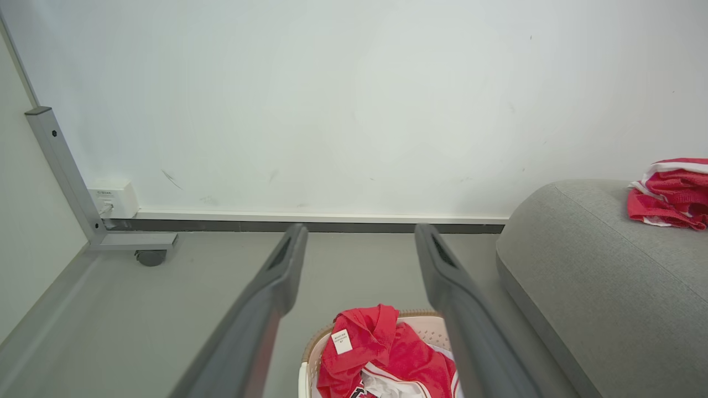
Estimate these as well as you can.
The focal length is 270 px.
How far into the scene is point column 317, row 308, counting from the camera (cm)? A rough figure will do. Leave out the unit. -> 64
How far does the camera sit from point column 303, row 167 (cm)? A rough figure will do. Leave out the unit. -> 74
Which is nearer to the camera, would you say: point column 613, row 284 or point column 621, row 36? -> point column 613, row 284
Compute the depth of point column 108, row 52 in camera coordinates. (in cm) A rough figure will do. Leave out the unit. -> 53
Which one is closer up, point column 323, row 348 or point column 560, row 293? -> point column 323, row 348
